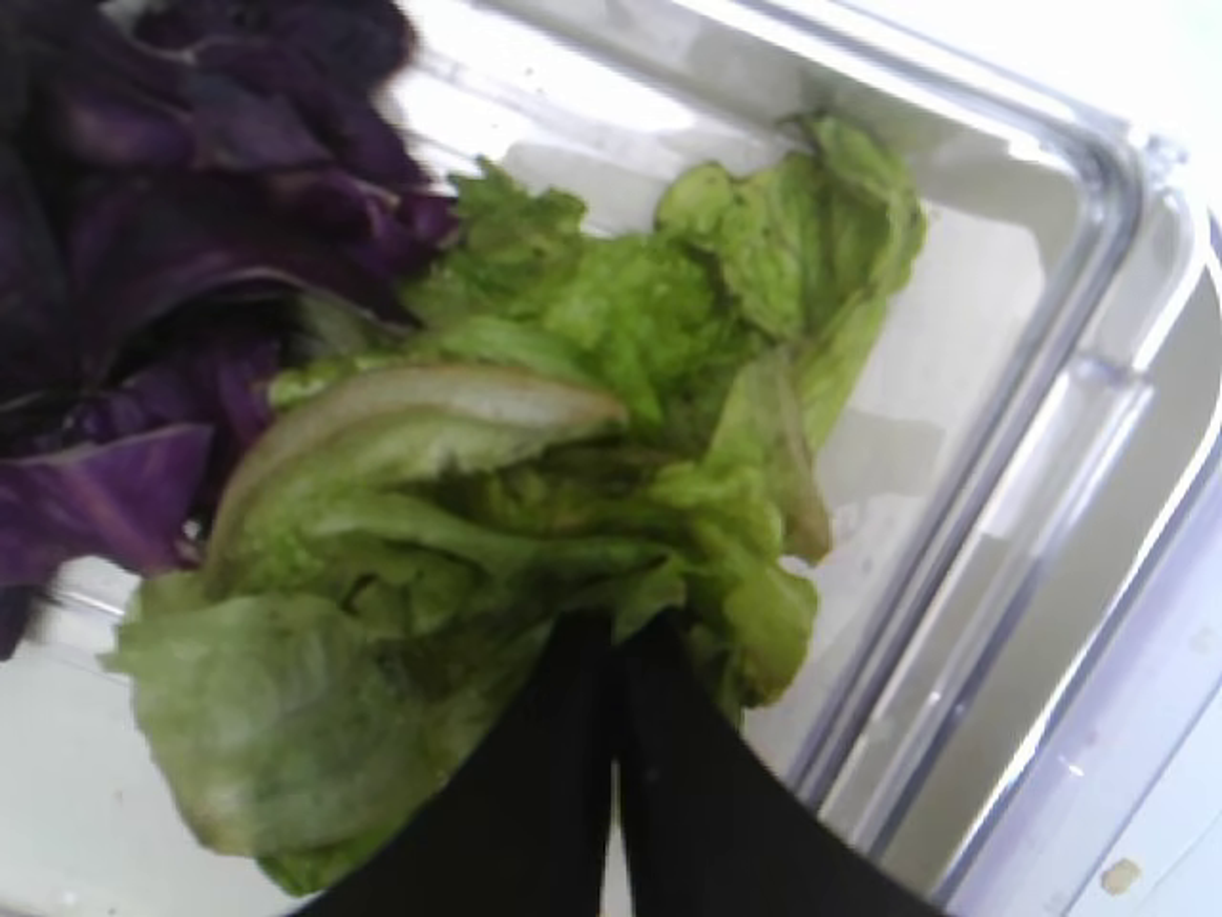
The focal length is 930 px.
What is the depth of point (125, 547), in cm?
12.6
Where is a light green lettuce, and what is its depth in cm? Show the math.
Position in the image: (575, 480)
Endpoints: (114, 645), (880, 332)
Size in the image = sqrt((880 - 114)^2 + (645 - 332)^2) = 827 px
Real size: about 10.6 cm
Depth = focal length * real size / size in the image = 930 * 10.6 / 827 = 11.9 cm
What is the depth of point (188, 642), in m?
0.118
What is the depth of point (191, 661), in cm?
11.9
